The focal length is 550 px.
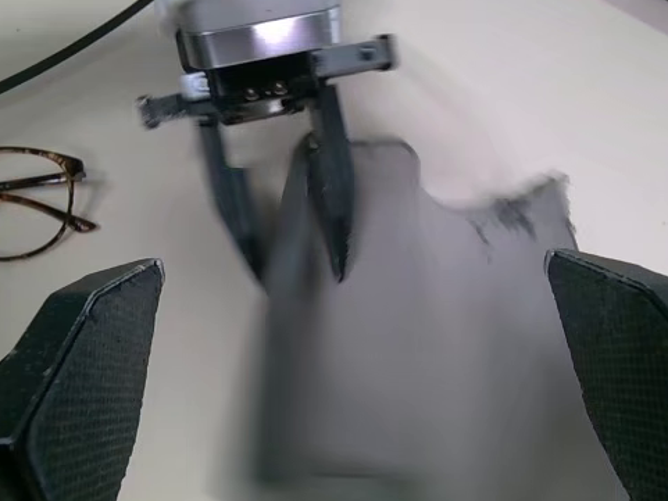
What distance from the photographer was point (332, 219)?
0.212 metres

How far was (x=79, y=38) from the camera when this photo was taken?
0.959ft

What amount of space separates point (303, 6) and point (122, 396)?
0.119 meters

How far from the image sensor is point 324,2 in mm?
155

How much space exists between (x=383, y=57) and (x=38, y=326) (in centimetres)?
15.2

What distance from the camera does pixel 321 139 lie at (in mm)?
205

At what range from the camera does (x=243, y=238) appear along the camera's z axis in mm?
207

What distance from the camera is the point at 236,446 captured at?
0.177 m

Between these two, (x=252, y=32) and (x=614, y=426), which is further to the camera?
(x=252, y=32)

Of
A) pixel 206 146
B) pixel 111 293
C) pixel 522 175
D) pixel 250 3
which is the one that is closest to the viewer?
pixel 111 293

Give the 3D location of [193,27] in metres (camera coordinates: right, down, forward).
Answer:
(-0.039, -0.062, 0.149)

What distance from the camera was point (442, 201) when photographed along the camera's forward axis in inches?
10.32

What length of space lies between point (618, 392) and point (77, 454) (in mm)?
74

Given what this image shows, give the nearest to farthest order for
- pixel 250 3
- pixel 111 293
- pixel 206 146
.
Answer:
pixel 111 293 → pixel 250 3 → pixel 206 146

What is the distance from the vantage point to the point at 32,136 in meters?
0.256

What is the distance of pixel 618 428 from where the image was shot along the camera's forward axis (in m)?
0.082

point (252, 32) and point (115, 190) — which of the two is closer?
point (252, 32)

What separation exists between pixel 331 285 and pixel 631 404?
0.476 ft

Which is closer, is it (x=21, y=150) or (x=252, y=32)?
(x=252, y=32)

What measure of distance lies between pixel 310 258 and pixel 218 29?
100mm

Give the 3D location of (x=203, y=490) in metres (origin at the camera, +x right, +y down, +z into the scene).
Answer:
(-0.040, 0.074, 0.167)

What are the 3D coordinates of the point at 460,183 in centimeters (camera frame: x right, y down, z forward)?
(6.2, -3.3, 27.3)

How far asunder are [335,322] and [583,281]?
0.125 meters
